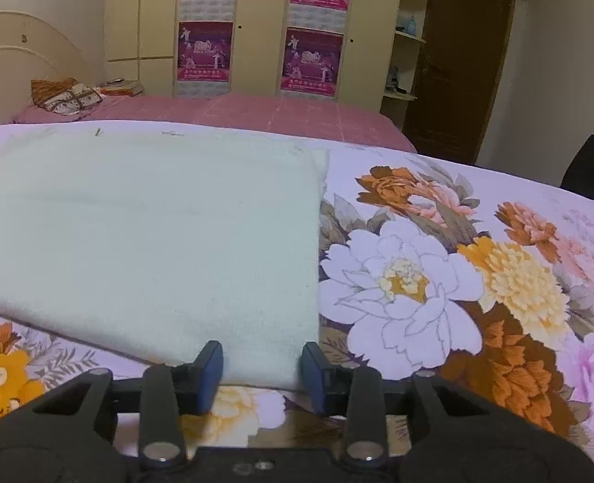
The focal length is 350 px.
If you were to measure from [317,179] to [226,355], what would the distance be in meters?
0.191

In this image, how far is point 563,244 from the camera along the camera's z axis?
303mm

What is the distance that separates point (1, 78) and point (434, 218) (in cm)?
186.1

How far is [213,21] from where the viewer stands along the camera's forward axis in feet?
6.446

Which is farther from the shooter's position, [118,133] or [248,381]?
[118,133]

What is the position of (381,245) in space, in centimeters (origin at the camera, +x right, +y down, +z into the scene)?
(6.2, 0.3, 25.0)

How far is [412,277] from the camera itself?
0.225 meters

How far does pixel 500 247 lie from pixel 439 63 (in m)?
2.913

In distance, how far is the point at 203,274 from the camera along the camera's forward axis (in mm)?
170

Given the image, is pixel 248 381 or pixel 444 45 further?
pixel 444 45

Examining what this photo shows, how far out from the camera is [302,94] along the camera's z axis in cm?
229.7

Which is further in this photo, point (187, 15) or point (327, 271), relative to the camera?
point (187, 15)

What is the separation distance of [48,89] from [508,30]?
3509 mm

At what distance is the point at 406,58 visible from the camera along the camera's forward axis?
8.119 feet

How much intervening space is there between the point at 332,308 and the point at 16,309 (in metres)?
0.183

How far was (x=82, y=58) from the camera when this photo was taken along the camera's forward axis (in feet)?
5.651

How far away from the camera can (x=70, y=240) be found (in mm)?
186

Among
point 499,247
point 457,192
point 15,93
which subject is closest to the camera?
point 499,247

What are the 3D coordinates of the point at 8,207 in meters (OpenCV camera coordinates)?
(-0.234, -0.034, 0.209)

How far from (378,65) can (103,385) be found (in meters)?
2.527

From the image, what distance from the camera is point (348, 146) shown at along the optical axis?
1.376 feet

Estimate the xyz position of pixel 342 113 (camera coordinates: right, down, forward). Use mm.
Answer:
(245, -666, 1708)

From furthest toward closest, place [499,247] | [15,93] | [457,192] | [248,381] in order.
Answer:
[15,93]
[457,192]
[499,247]
[248,381]
